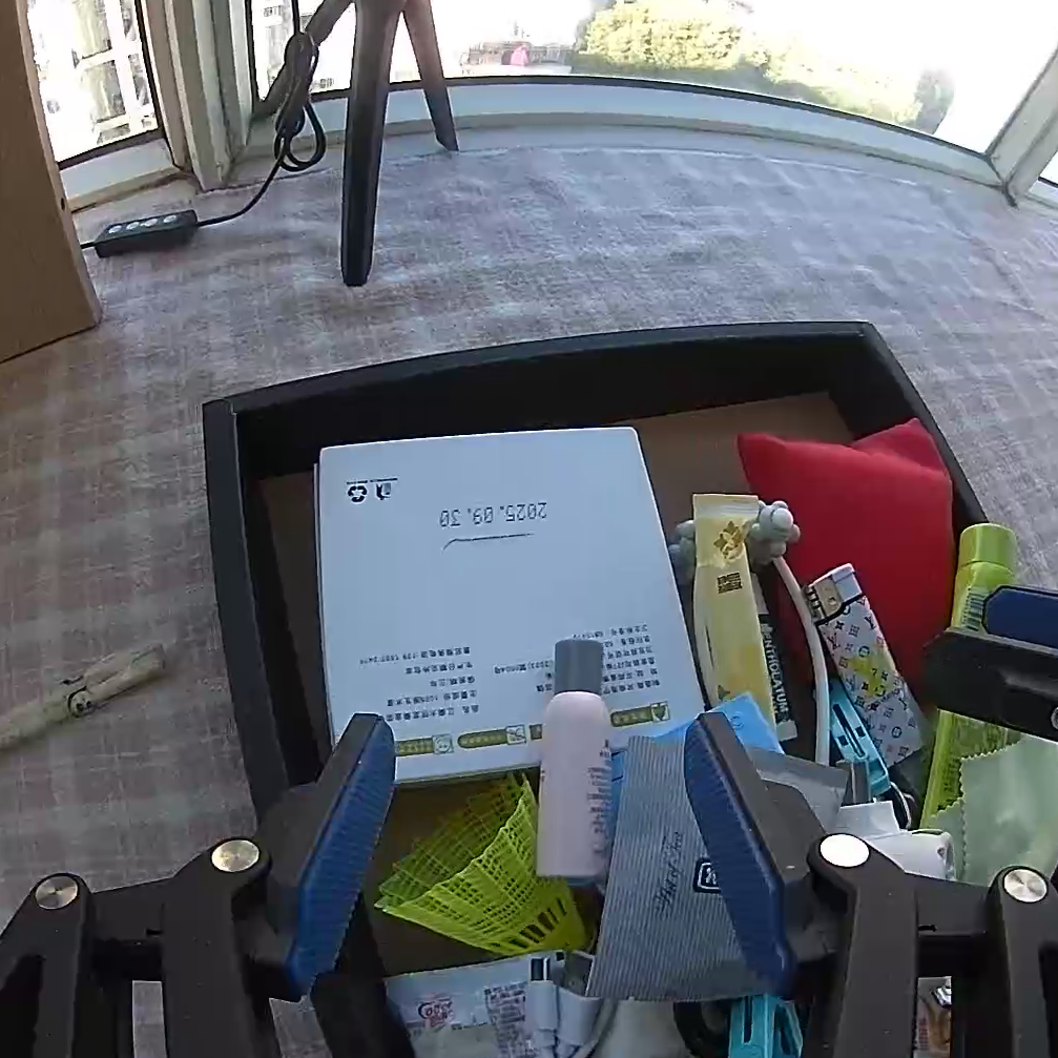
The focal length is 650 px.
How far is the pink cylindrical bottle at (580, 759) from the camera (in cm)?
17.9
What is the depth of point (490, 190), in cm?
35.6
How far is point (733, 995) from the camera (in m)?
0.136
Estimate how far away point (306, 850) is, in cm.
7.6
